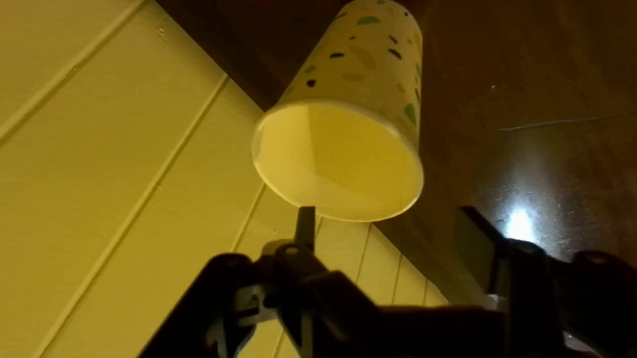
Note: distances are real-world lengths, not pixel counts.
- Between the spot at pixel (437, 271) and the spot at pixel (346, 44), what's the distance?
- 0.373 meters
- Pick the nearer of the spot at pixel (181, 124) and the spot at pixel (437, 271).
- the spot at pixel (181, 124)
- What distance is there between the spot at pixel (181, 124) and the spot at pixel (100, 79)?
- 0.061 meters
